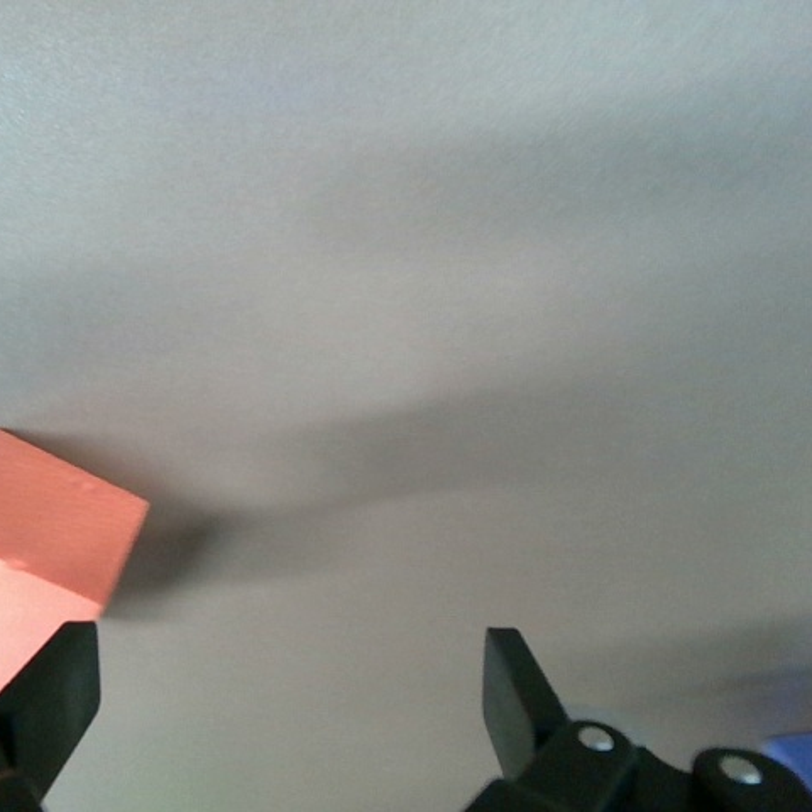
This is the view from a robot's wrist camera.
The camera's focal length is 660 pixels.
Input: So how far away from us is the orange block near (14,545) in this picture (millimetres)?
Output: 188 mm.
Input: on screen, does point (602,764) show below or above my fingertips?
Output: Below.
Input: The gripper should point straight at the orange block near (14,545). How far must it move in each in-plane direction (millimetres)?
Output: 82 mm to the left, 22 mm up.
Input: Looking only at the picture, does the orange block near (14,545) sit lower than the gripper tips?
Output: No.
